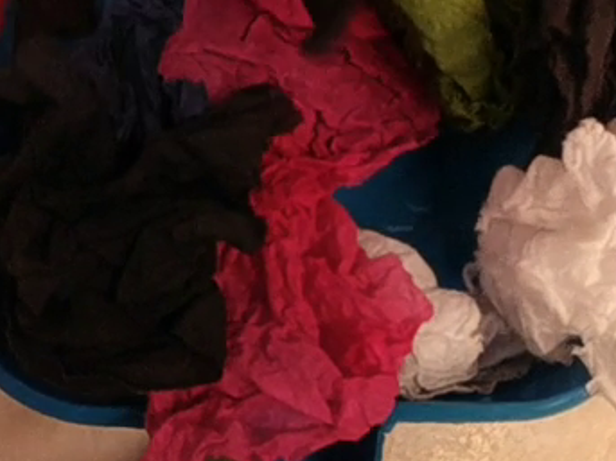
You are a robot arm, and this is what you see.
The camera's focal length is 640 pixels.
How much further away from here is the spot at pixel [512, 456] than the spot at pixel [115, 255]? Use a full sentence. The distance from the camera to the spot at pixel [512, 456] exceeds that to the spot at pixel [115, 255] by 3.1cm.
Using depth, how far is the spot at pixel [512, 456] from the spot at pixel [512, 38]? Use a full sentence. The Euclidean distance from the spot at pixel [512, 456] to the spot at pixel [512, 38] measures 7.7cm.
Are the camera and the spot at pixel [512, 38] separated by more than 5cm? yes
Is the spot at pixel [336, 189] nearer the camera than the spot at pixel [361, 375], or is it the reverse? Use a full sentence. Comparing the spot at pixel [336, 189] with the spot at pixel [361, 375], the nearer to the camera is the spot at pixel [361, 375].
